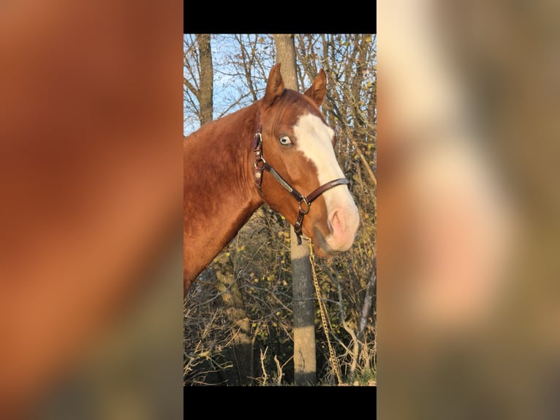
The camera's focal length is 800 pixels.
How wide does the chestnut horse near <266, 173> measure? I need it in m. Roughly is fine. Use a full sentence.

Measured across, the chestnut horse near <266, 173> comes to 0.6 metres.

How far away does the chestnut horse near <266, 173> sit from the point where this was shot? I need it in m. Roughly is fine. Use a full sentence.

The distance from the camera to the chestnut horse near <266, 173> is 3.1 metres.

